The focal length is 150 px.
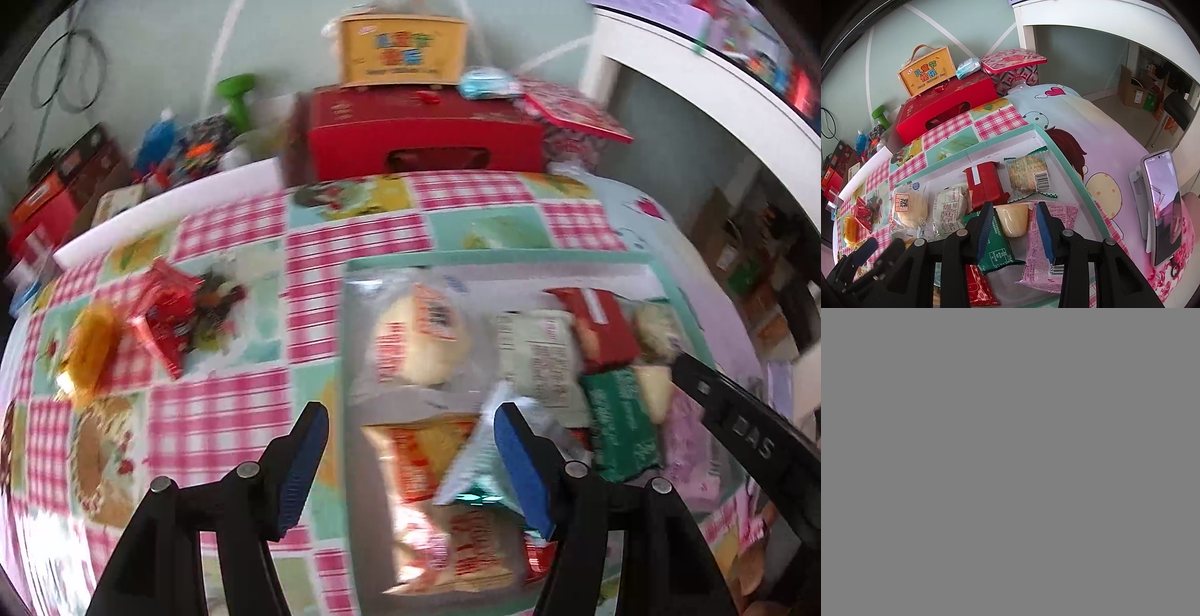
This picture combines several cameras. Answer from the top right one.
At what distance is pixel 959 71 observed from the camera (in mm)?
404

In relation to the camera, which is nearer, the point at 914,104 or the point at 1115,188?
the point at 1115,188

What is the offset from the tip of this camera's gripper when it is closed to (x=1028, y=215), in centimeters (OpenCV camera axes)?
(1.6, 1.8, 2.7)

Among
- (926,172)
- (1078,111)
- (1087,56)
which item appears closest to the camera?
(926,172)

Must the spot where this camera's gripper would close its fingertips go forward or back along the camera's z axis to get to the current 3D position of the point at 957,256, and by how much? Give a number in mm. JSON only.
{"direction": "back", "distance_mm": 71}

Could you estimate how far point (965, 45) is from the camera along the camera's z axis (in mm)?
436

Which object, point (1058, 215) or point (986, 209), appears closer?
point (986, 209)

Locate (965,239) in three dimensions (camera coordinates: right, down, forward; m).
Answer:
(-0.027, 0.041, 0.072)

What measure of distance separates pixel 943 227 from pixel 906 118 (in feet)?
1.229

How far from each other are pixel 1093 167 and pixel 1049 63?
74.2cm

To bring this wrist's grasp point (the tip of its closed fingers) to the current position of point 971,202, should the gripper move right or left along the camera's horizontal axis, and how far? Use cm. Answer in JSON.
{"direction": "left", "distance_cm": 5.4}

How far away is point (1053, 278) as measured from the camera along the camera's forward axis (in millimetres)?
102

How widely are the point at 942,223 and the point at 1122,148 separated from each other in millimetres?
313

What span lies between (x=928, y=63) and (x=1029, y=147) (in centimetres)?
48.5

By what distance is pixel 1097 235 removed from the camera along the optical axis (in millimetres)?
138

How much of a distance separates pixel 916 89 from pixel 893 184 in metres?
0.373

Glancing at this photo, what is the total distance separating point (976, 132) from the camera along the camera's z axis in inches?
11.12

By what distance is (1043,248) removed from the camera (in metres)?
0.121

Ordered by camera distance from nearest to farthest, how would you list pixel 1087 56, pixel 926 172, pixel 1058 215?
pixel 1058 215
pixel 926 172
pixel 1087 56

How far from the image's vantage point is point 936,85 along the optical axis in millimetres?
447

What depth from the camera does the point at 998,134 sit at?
0.279m

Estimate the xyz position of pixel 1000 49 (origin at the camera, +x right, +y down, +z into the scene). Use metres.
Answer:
(-0.060, -0.538, 0.505)

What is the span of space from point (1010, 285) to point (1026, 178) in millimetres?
138

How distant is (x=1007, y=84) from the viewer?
0.474 metres

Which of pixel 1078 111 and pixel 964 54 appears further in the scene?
pixel 964 54

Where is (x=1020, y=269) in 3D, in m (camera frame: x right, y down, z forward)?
(0.010, 0.120, 0.140)

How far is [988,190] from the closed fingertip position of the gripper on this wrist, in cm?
6.1
